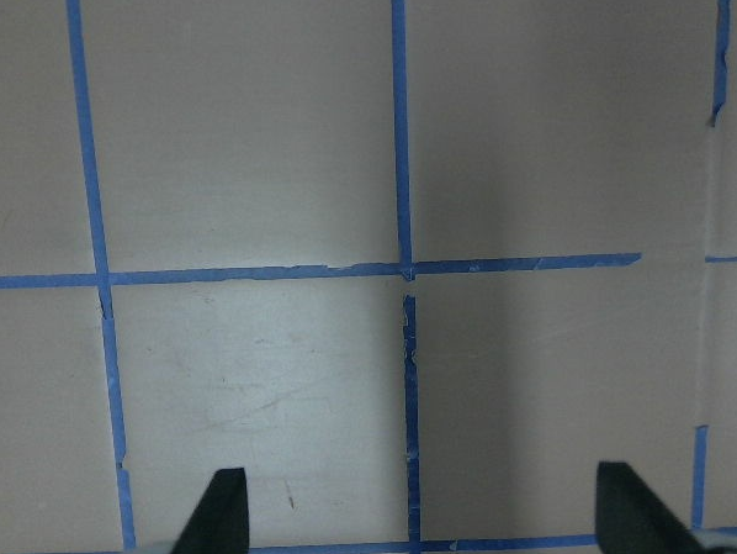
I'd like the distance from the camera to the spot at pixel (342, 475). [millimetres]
480
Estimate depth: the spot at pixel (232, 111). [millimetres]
434
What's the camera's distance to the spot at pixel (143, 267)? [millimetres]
452
